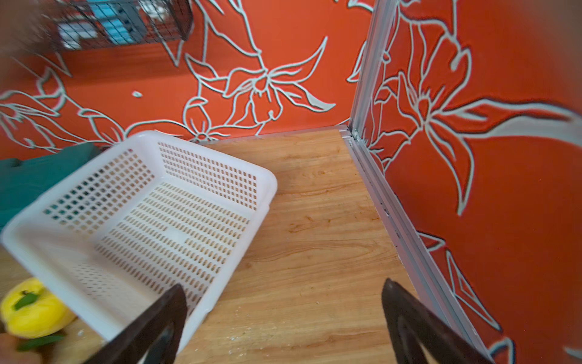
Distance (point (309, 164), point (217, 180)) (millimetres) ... 222
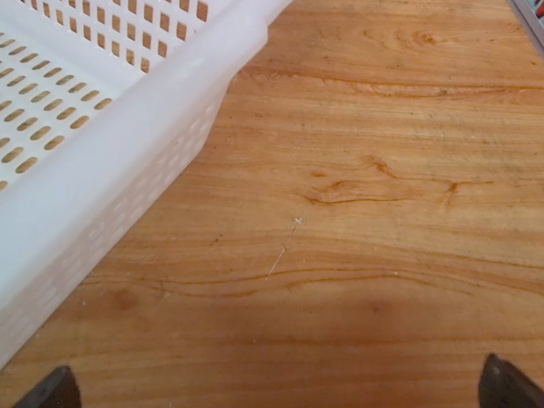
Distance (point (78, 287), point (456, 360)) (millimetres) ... 159
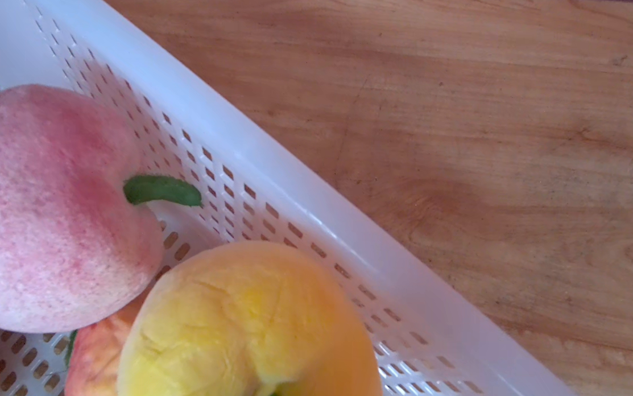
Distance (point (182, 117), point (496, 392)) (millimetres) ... 130
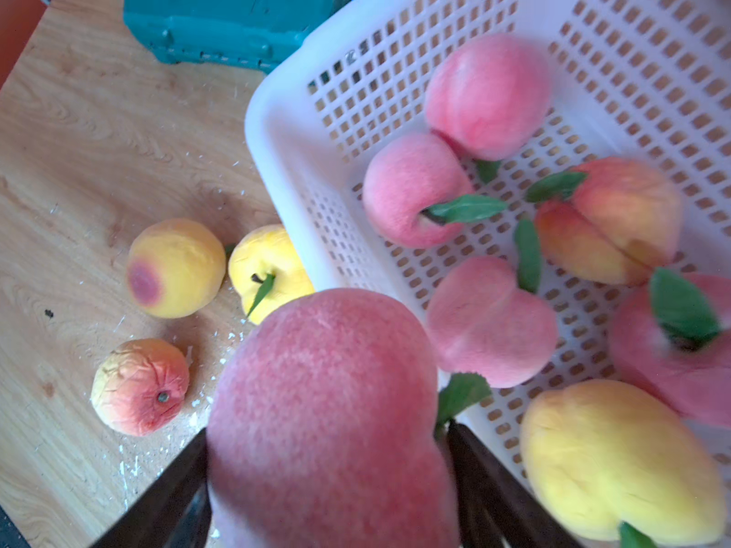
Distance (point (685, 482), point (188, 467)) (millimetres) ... 203
